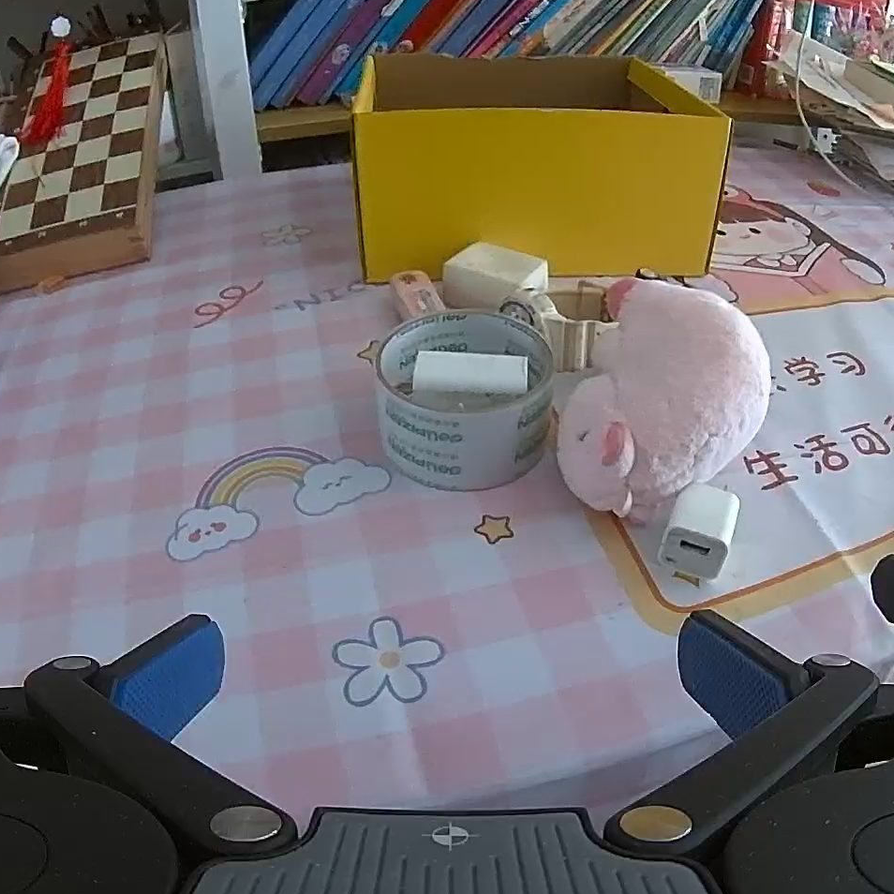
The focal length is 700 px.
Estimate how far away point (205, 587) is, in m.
0.269
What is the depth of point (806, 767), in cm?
6.9
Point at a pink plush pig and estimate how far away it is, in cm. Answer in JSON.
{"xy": [668, 390], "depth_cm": 26.3}
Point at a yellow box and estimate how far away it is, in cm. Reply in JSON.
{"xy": [537, 179], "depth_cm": 39.8}
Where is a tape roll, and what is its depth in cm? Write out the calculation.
Pixel: (467, 404)
Edge pixels: (377, 406), (551, 394)
Size in pixels = √((551 - 377)² + (406 - 394)²) = 174 px
Actual size ≈ 7.4 cm
Distance = focal length · actual size / size in pixels = 700 · 7.4 / 174 = 29.8 cm
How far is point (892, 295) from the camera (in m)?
0.453
